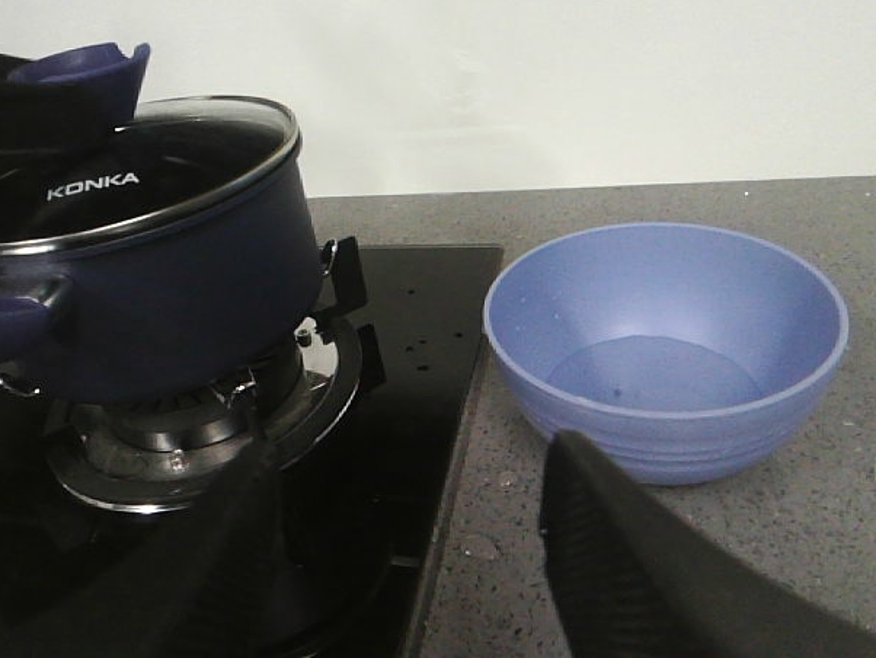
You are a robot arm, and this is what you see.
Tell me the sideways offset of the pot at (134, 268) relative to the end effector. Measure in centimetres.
Maybe 10.8 centimetres left.

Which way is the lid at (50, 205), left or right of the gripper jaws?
Left for the lid at (50, 205).

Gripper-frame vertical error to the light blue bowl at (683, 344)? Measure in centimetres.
You'd move 8.7 centimetres down.

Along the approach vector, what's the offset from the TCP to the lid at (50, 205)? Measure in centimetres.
18.5 centimetres.

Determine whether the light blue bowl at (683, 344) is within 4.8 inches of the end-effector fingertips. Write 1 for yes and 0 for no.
0

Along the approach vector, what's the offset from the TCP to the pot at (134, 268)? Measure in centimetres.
16.8 centimetres ahead.

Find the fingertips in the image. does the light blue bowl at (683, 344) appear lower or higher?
In the image, the light blue bowl at (683, 344) appears higher than the fingertips.

